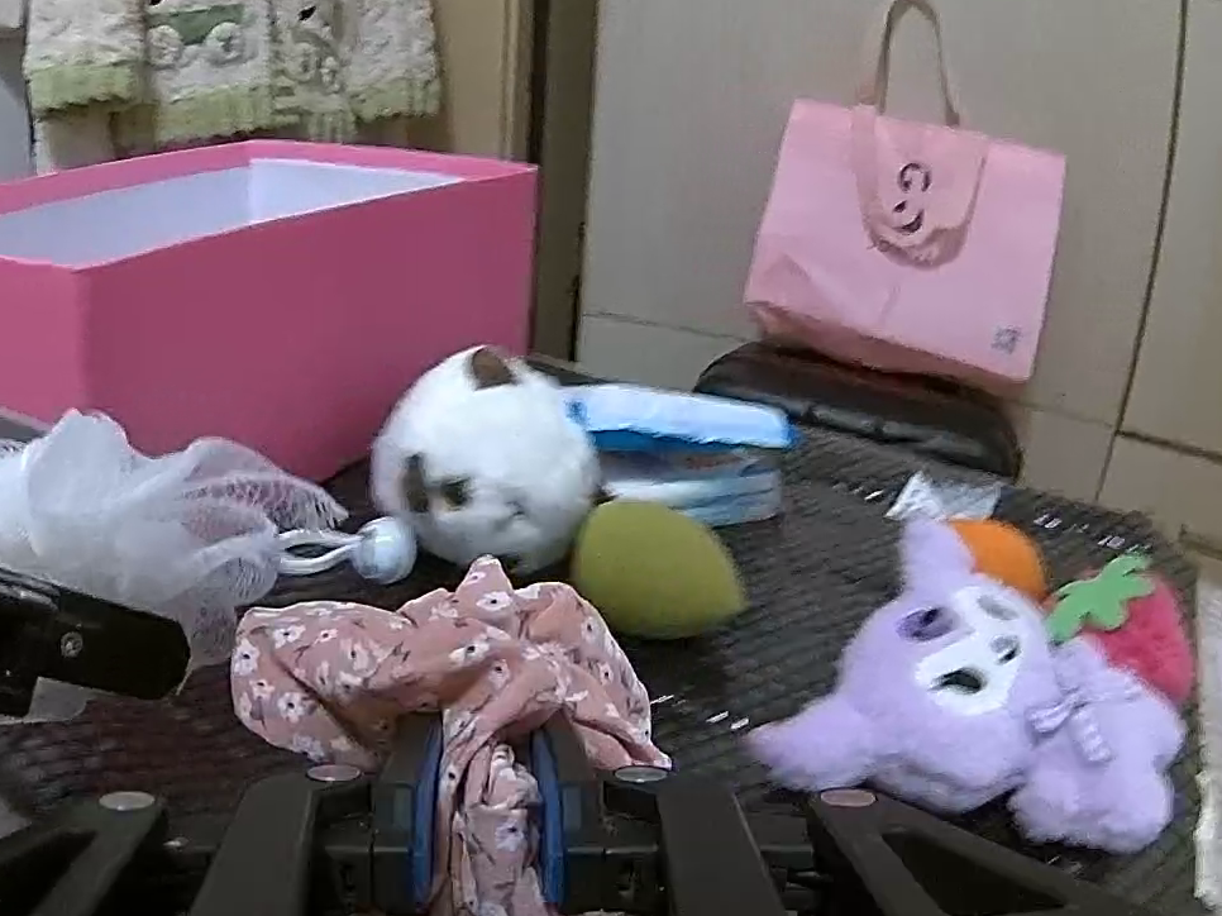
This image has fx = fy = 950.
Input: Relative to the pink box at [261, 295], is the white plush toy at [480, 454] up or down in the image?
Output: down
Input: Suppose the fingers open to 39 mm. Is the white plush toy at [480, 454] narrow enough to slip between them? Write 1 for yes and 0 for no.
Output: 0
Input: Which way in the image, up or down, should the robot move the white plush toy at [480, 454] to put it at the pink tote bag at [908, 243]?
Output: up
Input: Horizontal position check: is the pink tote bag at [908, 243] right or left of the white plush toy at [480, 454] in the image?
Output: right
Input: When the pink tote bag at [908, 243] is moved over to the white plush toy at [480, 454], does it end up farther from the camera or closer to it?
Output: closer
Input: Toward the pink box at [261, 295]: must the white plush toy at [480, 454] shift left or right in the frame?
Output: left
